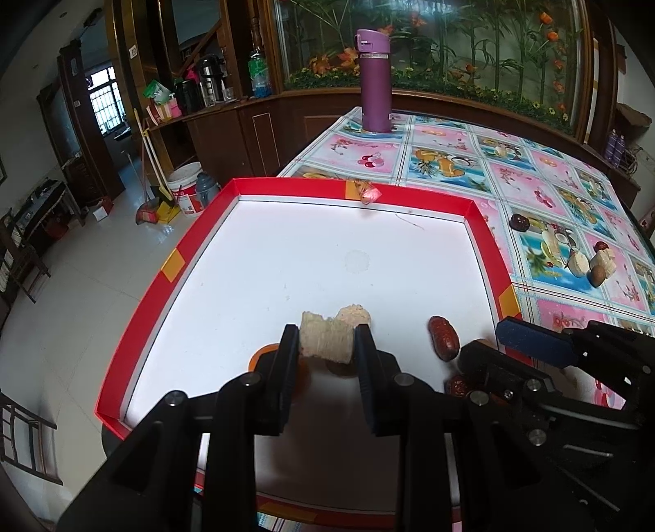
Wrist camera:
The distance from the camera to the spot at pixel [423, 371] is 0.14 metres.
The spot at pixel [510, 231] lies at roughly 0.23 metres from the camera.
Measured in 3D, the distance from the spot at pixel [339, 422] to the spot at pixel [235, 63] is 1.62 metres.
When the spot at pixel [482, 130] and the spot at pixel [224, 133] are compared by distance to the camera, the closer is the spot at pixel [482, 130].
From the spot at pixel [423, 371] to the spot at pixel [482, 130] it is 0.59 metres.
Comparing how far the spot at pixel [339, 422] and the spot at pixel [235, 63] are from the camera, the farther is the spot at pixel [235, 63].
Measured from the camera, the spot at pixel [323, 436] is 0.12 metres away.
